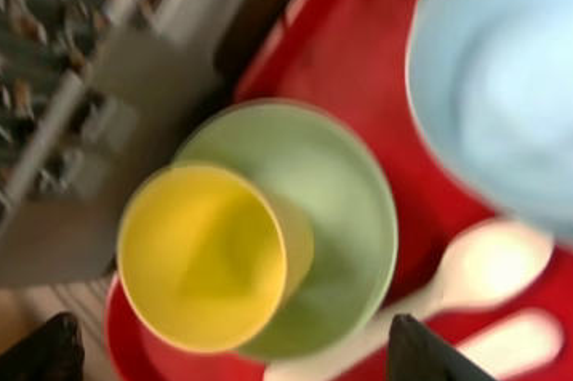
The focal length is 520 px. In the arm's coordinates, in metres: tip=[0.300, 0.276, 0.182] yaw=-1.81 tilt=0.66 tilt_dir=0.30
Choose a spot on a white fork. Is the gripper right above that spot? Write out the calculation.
White fork: at (517, 346)
Going straight down, the gripper lands at: (364, 259)
Error right in the picture ≈ 0.067 m
Error up in the picture ≈ -0.037 m
Picture right, in the arm's axes = (cos(yaw), sin(yaw)) = (cos(-1.81), sin(-1.81)) = (-0.237, -0.972)
Picture up, in the arm's axes = (-sin(yaw), cos(yaw)) = (0.972, -0.237)
Move = error right × picture right + error up × picture up = 0.067 × (-0.237, -0.972) + (-0.037) × (0.972, -0.237) = (-0.052, -0.056) m
New position = tip + move = (0.300, 0.276) + (-0.052, -0.056) = (0.248, 0.220) m
Distance to move = √((-0.052)² + (-0.056)²) = 0.076 m
Lined up (within 0.02 m)? 0.076 ≥ 0.02, so no
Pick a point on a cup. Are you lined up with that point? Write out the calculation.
Cup: at (215, 237)
Going straight down, the gripper lands at: (364, 259)
Error right in the picture ≈ -0.075 m
Error up in the picture ≈ 0.009 m
Picture right, in the arm's axes = (cos(yaw), sin(yaw)) = (cos(-1.81), sin(-1.81)) = (-0.237, -0.972)
Picture up, in the arm's axes = (-sin(yaw), cos(yaw)) = (0.972, -0.237)
Move = error right × picture right + error up × picture up = -0.075 × (-0.237, -0.972) + 0.009 × (0.972, -0.237) = (0.027, 0.071) m
New position = tip + move = (0.300, 0.276) + (0.027, 0.071) = (0.327, 0.347) m
Distance to move = √(0.027² + 0.071²) = 0.076 m
Lined up (within 0.02 m)? 0.076 ≥ 0.02, so no
